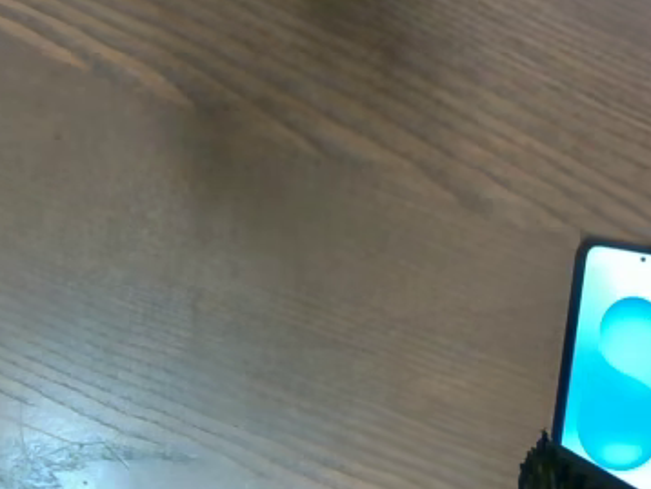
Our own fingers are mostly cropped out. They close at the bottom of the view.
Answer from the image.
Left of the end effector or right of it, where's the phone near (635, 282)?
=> Right.
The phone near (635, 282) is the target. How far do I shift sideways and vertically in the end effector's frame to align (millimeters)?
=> Right: 227mm, down: 89mm.
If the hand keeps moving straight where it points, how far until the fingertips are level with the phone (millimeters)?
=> 235mm.
